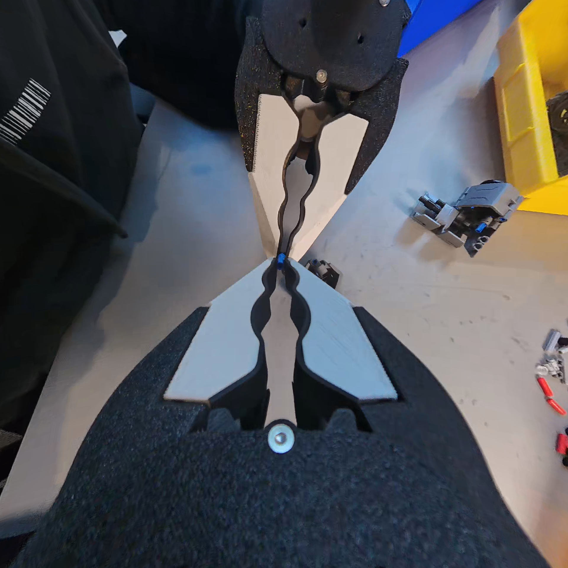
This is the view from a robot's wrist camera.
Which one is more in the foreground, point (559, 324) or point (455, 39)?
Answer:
Point (559, 324)
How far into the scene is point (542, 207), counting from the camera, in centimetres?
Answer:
24.9 cm
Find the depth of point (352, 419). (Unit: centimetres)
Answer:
5.8 cm
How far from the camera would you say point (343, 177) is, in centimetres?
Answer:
14.4 cm
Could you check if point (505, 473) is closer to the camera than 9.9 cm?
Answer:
No
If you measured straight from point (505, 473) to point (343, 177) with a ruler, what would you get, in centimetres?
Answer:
28.3 cm
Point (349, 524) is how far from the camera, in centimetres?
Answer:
4.1 cm
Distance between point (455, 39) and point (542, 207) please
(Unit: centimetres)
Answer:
25.0 cm
